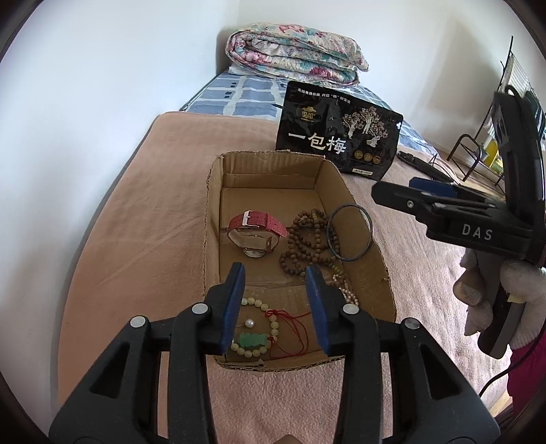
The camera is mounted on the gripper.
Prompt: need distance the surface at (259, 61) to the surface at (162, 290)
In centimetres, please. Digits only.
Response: 104.1

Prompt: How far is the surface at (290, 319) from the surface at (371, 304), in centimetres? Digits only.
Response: 9.0

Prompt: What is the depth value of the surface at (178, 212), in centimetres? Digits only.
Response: 27.5

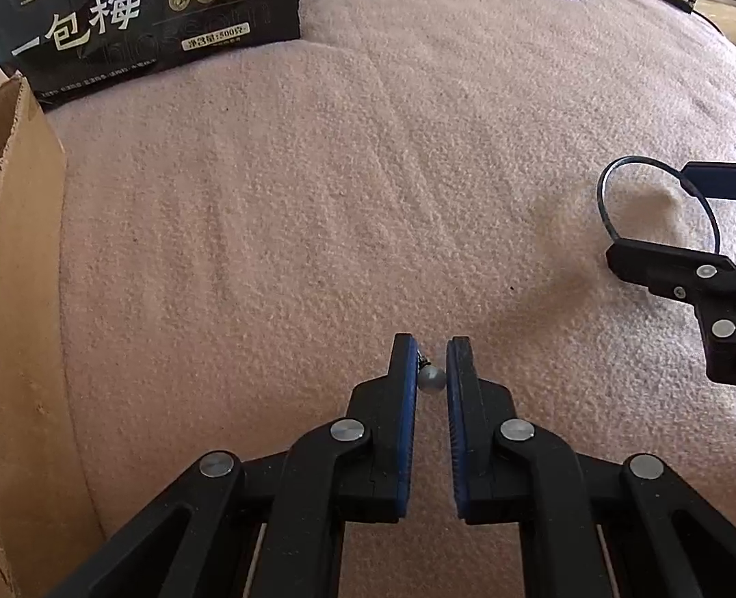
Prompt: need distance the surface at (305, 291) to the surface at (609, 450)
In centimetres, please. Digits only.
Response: 12.6

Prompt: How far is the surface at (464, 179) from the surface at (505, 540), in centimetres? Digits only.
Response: 14.8

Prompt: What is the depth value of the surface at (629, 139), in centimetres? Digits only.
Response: 18.9

